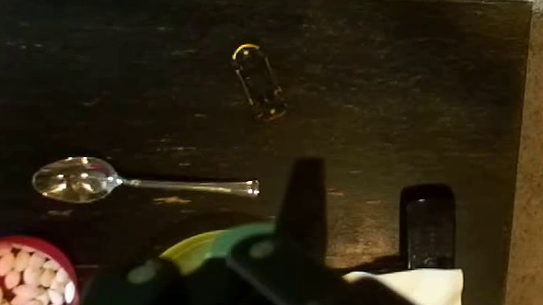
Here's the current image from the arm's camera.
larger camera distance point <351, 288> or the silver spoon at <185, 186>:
The silver spoon at <185, 186>.
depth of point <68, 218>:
669 millimetres.
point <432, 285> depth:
682 millimetres.
